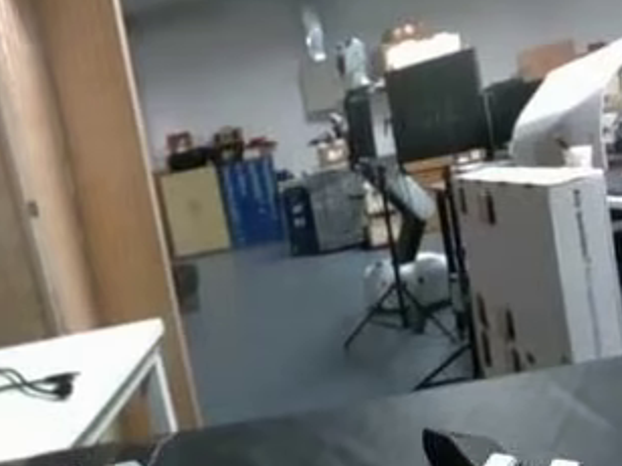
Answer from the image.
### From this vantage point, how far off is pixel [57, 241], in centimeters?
about 202.7 cm

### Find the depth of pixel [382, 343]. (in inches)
about 137.3 in

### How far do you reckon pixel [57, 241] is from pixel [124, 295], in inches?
about 13.8 in

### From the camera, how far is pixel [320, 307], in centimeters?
about 447.1 cm

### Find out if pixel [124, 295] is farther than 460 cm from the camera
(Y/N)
N

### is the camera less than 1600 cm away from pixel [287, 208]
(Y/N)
Y

